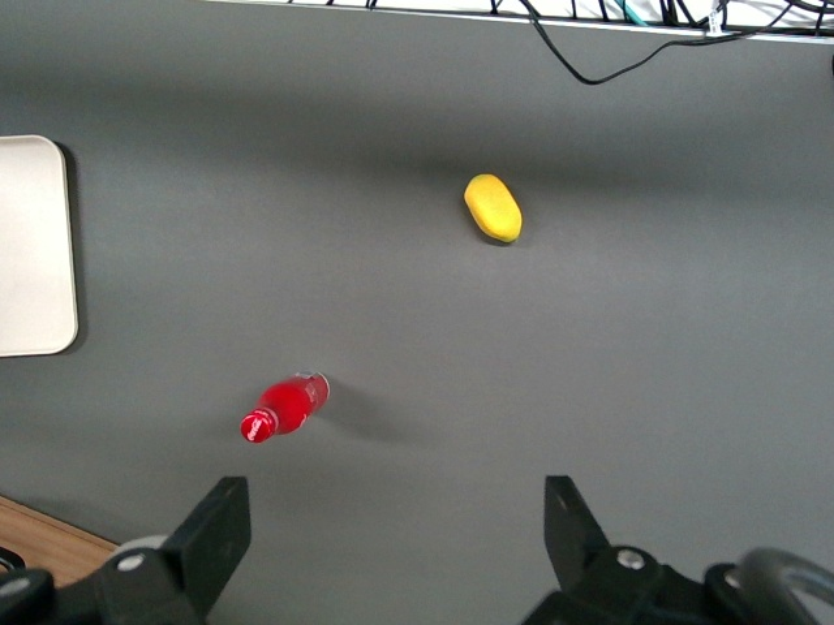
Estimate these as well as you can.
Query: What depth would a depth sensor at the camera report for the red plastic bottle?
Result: 51.1 centimetres
